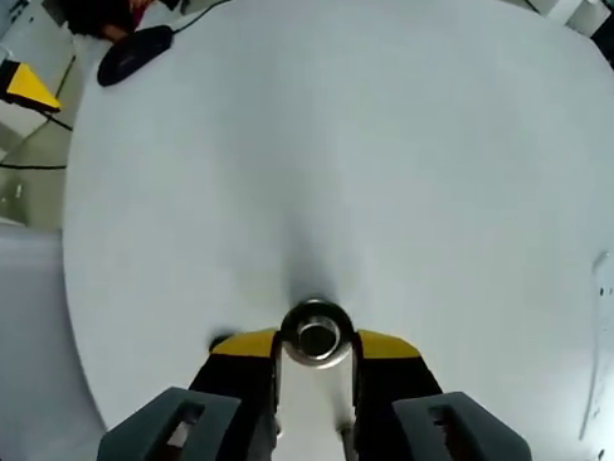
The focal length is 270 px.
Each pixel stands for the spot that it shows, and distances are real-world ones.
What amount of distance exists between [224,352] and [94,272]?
0.659ft

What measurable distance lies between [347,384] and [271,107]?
0.227m

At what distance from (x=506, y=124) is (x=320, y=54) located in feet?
0.660

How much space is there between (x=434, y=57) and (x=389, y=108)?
0.101 metres

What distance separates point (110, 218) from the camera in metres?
0.198

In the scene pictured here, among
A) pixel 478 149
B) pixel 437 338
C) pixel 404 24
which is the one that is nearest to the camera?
pixel 437 338

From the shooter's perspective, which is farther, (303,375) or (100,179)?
(100,179)

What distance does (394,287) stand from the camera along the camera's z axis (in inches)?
7.10

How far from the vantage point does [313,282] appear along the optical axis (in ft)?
0.601

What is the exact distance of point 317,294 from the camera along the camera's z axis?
0.182 meters

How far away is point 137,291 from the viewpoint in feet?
0.611

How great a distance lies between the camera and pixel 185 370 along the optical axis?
175 mm

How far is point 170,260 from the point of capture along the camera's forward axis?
0.190 m

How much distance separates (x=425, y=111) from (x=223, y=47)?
21.5 centimetres

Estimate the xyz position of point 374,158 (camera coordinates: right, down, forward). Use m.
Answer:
(0.052, -0.056, 0.197)

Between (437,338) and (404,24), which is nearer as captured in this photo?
(437,338)

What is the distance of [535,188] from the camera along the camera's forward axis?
0.187m

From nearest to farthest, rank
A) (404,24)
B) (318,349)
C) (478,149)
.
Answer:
(318,349), (478,149), (404,24)

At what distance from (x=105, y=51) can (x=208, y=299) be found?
0.395 metres

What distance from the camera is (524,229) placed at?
18.2 cm

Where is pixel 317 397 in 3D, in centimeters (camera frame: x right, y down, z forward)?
(0.8, 12.3, 16.9)

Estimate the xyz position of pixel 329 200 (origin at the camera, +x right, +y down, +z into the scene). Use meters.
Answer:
(0.016, -0.021, 0.192)
